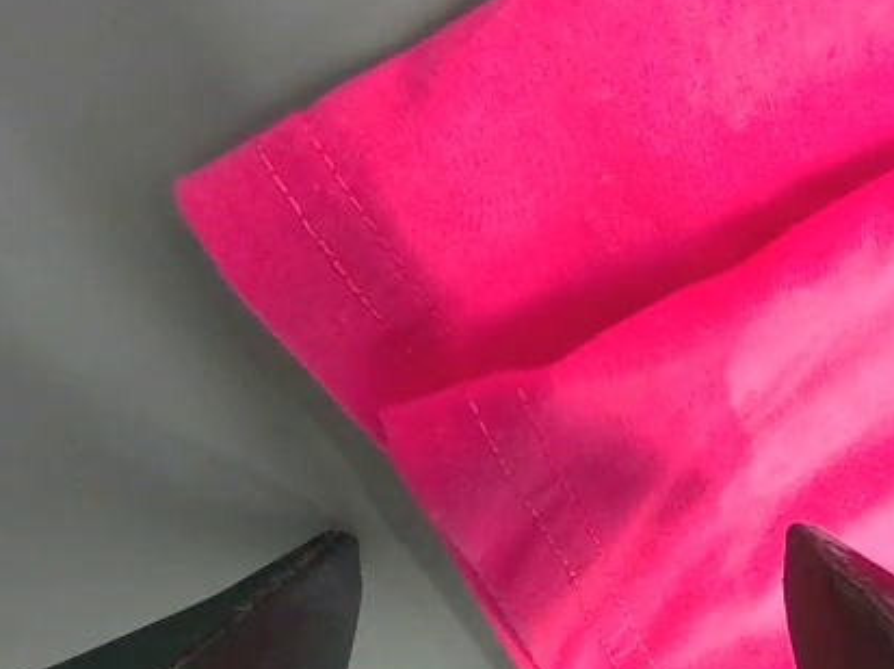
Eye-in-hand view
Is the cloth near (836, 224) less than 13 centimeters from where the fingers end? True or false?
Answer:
true
